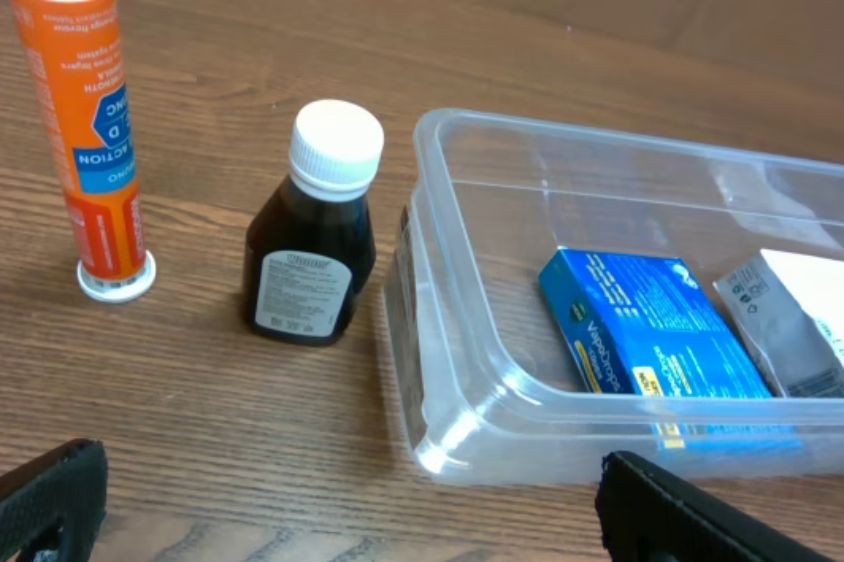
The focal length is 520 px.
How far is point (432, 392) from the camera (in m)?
0.183
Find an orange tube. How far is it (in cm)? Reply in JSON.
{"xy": [91, 135], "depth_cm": 16.6}
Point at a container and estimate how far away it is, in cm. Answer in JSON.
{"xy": [460, 316], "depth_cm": 15.2}
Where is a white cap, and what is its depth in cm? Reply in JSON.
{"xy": [337, 146], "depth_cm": 15.9}
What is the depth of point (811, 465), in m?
0.247
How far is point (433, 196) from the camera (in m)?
0.176
